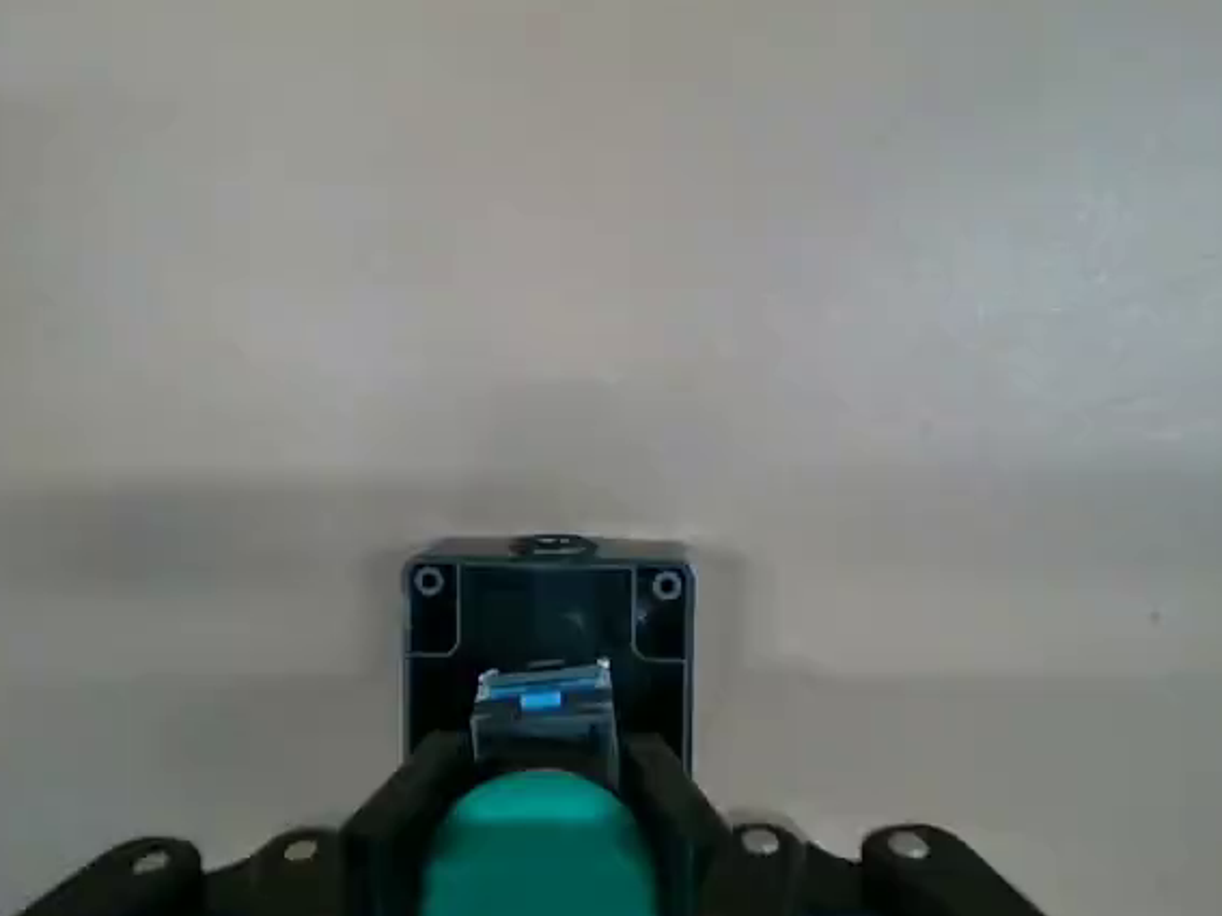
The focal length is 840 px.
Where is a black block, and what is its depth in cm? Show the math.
Position in the image: (552, 611)
Endpoints: (405, 648), (693, 652)
Size in the image = sqrt((693 - 405)^2 + (652 - 648)^2) = 288 px
True size: about 7.1 cm
Depth = focal length * true size / size in the image = 840 * 7.1 / 288 = 20.7 cm
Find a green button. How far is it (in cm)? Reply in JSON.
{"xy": [539, 878], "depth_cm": 13.4}
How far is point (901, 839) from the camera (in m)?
0.104
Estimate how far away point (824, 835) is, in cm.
23.6
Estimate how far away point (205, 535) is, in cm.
24.4
